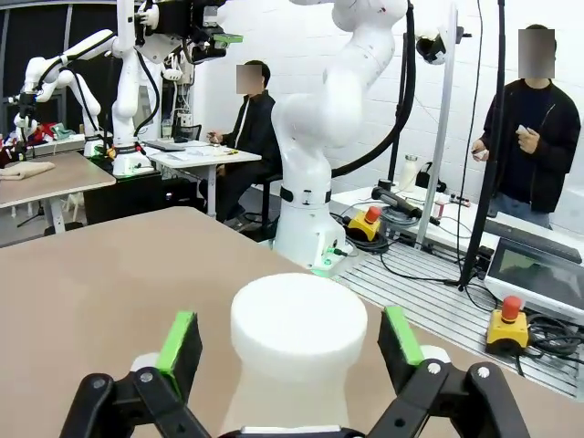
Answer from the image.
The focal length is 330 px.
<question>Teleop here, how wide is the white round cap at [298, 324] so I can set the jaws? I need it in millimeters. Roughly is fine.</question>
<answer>About 48 mm.</answer>
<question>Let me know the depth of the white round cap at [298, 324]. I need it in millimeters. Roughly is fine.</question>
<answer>About 112 mm.</answer>
